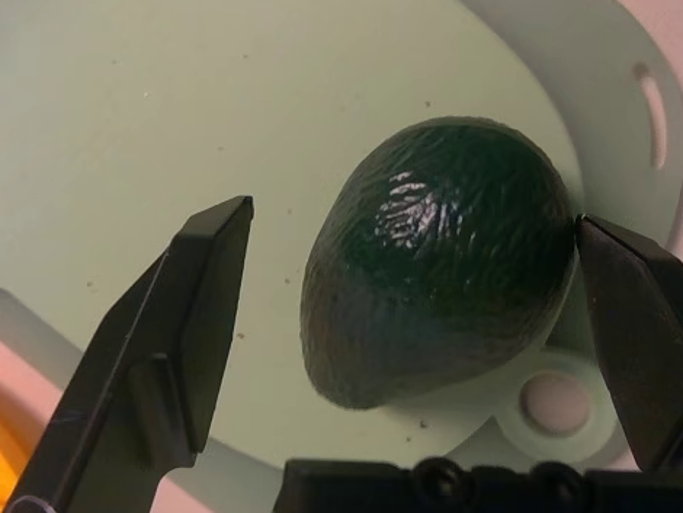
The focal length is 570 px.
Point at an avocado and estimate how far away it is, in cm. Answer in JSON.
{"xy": [439, 269], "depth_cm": 10.3}
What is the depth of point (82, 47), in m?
0.214
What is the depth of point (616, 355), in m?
0.105
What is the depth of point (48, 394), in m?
0.238
